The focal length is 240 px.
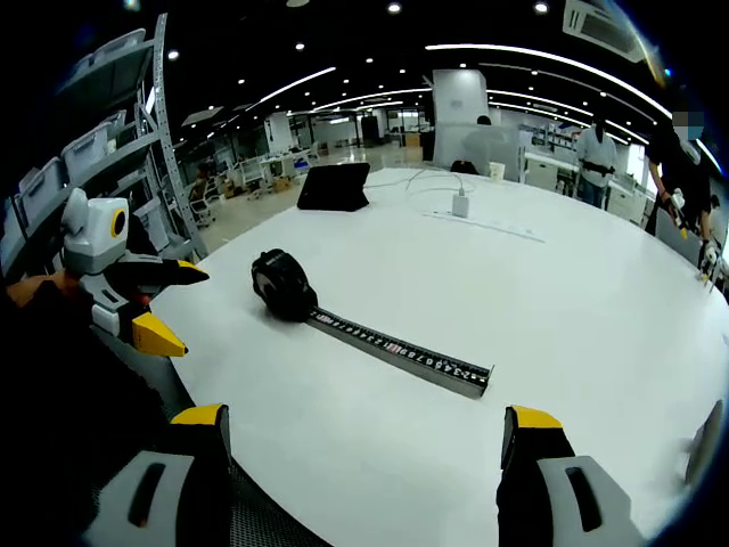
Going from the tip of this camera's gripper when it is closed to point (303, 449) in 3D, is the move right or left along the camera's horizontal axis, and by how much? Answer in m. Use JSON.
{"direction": "left", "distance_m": 0.060}

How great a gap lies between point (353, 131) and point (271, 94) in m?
2.179

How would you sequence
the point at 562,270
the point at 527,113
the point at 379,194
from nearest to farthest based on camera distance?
the point at 562,270 < the point at 379,194 < the point at 527,113

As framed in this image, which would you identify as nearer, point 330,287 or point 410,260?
point 330,287

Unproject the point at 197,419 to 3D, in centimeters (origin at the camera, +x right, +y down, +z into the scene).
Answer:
(-7.4, 5.7, 7.5)

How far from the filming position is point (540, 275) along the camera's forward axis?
0.325 m

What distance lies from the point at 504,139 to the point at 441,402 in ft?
3.962

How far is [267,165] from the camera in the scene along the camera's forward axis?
3926 mm

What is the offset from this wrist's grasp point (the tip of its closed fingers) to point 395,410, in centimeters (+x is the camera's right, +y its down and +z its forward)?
(2.2, 4.9, 7.4)

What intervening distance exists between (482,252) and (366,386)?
0.311 metres

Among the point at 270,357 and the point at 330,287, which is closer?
the point at 270,357

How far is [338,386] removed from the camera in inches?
8.92

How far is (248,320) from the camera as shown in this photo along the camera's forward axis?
321 mm

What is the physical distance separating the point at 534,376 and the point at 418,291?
0.190 metres

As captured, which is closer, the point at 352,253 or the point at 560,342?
the point at 560,342

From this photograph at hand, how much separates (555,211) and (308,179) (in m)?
0.788

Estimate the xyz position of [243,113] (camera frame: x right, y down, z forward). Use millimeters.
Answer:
(-3036, -4318, 4148)

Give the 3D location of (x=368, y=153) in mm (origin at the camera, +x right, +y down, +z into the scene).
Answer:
(27, -2909, 4565)

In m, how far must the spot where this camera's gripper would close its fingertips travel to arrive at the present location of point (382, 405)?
0.092

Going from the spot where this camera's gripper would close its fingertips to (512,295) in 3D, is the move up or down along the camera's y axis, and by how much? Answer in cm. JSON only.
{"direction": "up", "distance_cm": 5.3}

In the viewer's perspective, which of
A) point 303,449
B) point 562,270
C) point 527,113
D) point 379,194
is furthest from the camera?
point 527,113

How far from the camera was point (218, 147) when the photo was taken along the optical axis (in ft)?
14.154

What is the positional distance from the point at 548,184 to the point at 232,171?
5.534 meters

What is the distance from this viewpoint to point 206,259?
532 mm

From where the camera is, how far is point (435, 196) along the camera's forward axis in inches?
25.97

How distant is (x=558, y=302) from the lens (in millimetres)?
271

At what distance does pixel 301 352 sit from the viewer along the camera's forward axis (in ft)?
0.874
